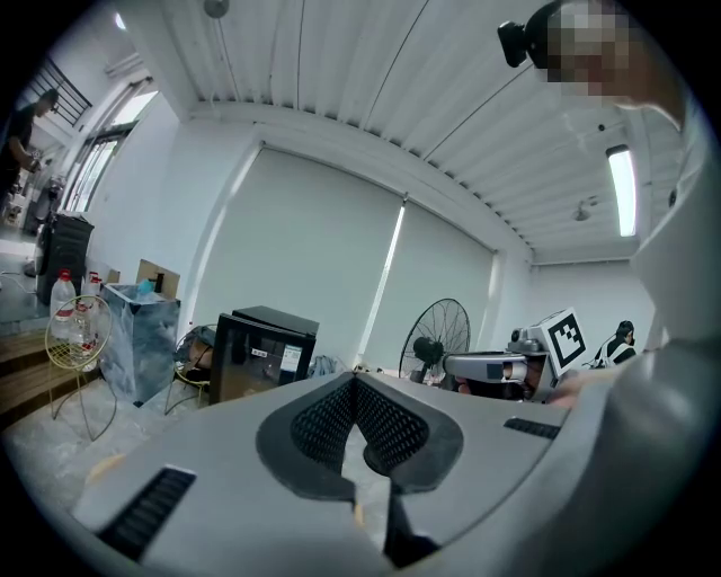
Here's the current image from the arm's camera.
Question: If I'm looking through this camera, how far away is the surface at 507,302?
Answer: Maybe 205.9 centimeters.

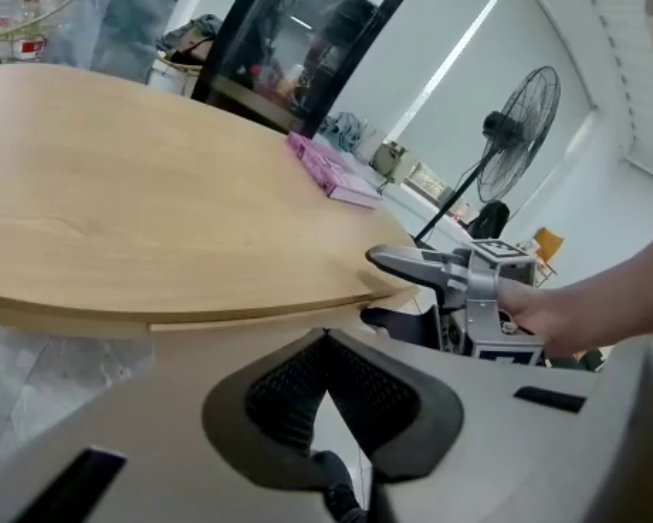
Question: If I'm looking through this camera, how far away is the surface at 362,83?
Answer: Maybe 116.4 centimeters.

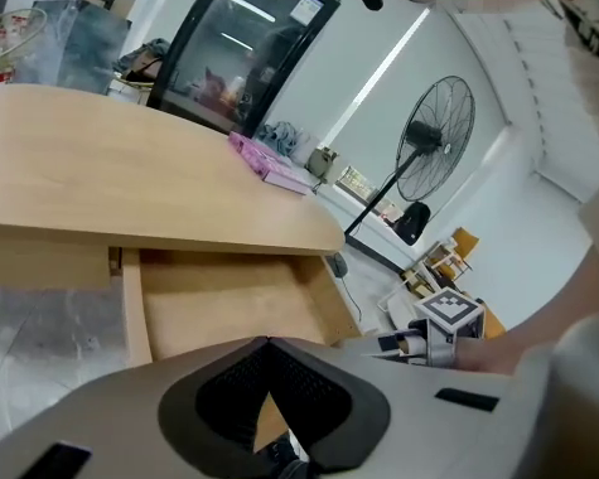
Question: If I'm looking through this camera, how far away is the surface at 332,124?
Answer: Maybe 150.8 centimeters.

